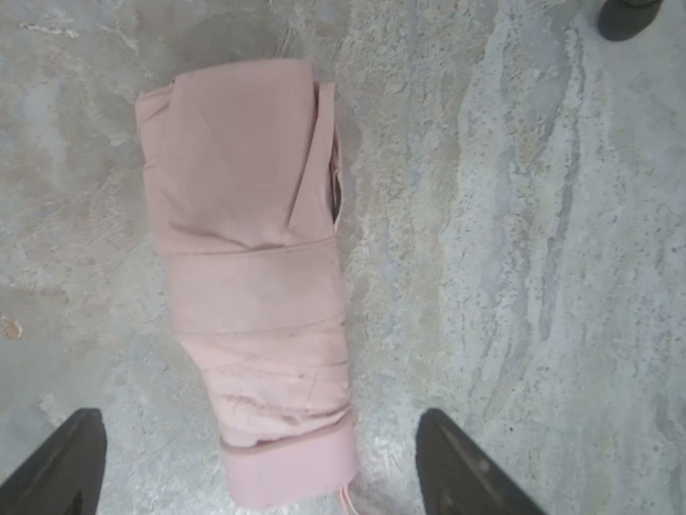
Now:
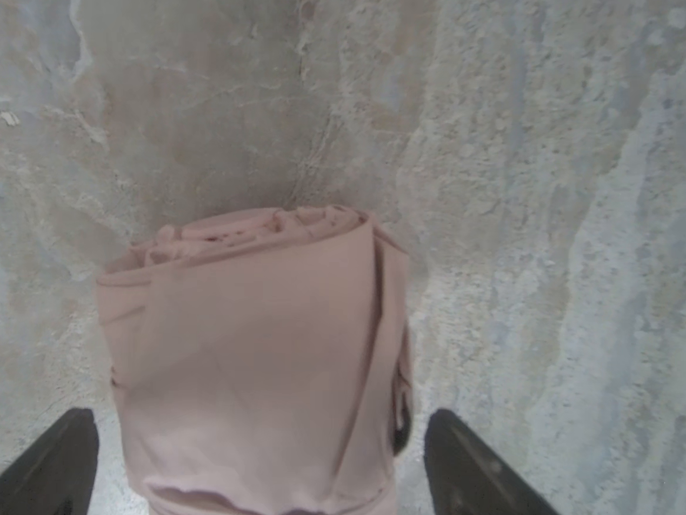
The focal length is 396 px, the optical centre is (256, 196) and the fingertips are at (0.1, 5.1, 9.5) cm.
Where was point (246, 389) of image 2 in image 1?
[232, 151]
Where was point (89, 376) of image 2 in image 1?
[120, 216]
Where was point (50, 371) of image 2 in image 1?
[93, 213]
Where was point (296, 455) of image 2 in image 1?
[265, 200]
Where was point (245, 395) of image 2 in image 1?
[232, 155]
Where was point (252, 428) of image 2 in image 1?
[236, 179]
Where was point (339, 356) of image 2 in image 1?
[290, 134]
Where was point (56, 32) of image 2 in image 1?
out of view
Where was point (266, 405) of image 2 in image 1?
[245, 162]
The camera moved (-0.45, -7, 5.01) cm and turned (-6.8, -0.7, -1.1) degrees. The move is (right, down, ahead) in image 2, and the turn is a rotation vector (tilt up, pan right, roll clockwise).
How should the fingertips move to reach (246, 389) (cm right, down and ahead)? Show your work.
In image 1: (232, 151)
Lens distortion: small
Corrected for the turn = (232, 151) rotated by (6.8, 0.7, 1.1) degrees = (238, 102)
Parallax in y = 102 - 389 = -287 px
Pixels from centre = 102 - 196 = -94 px
Depth = (focal length × move down - pixels from centre × move ahead) / parallax = (396 × (-7) - (-94) × 5.01) / (-287) = (-2772 - (-470.94)) / (-287) = -2301.06 / (-287) = 8.0 cm
Right of the camera ≈ -0.2 cm
Down from the camera ≈ 3.6 cm
From the fingertips = (right, down, depth) - fingertips = (-0.2, 3.6, 8.0) - (0.1, 5.1, 9.5) = (-0.3, -1.5, -1.5) cm
Between the fingers? no
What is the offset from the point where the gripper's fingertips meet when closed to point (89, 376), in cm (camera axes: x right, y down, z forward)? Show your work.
In image 1: (120, 216)
Lens distortion: small
Corrected for the turn = (120, 216) rotated by (6.8, 0.7, 1.1) degrees = (125, 166)
Parallax in y = 166 - 376 = -210 px
Pixels from centre = 166 - 196 = -30 px
Depth = (focal length × move down - pixels from centre × move ahead) / parallax = (396 × (-7) - (-30) × 5.01) / (-210) = (-2772 - (-150.3)) / (-210) = -2621.7 / (-210) = 12.5 cm
Right of the camera ≈ -5.3 cm
Down from the camera ≈ 5.3 cm
From the fingertips = (right, down, depth) - fingertips = (-5.3, 5.3, 12.5) - (0.1, 5.1, 9.5) = (-5.4, 0.2, 3.0) cm
Between the fingers? no
